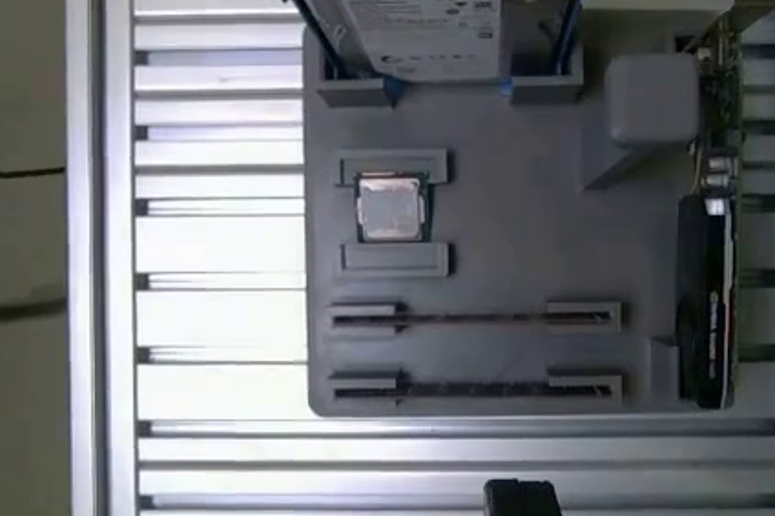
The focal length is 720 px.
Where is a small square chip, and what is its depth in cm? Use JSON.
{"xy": [387, 206], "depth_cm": 36.2}
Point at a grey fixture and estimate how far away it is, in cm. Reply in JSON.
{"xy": [487, 247], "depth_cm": 37.0}
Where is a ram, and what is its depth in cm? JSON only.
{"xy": [478, 314], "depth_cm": 37.0}
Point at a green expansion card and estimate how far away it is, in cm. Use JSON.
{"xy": [706, 294], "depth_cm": 29.8}
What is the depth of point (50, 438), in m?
1.154
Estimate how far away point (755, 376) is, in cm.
37.7
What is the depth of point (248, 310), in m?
0.379
